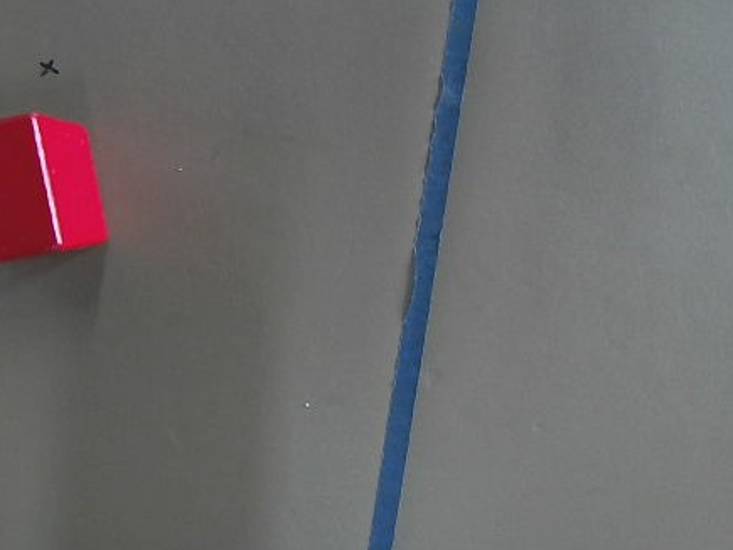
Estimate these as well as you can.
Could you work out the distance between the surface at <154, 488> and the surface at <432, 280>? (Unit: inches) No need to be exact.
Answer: 6 in
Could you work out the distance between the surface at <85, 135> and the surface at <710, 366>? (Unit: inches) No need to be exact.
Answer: 11 in
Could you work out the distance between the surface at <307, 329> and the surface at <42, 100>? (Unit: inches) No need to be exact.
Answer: 6 in
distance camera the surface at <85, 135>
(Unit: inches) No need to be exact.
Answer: 13 in
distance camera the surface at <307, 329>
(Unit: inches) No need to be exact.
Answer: 13 in
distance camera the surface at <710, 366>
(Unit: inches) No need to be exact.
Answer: 13 in
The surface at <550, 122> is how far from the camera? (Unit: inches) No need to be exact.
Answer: 13 in
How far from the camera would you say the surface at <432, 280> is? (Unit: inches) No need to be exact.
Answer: 13 in
